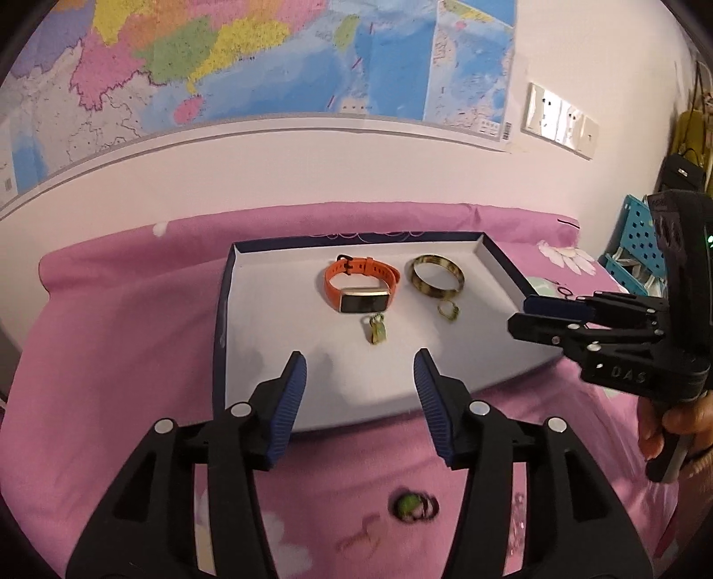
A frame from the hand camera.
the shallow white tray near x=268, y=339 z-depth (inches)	8
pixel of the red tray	not found
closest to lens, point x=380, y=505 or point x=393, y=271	point x=380, y=505
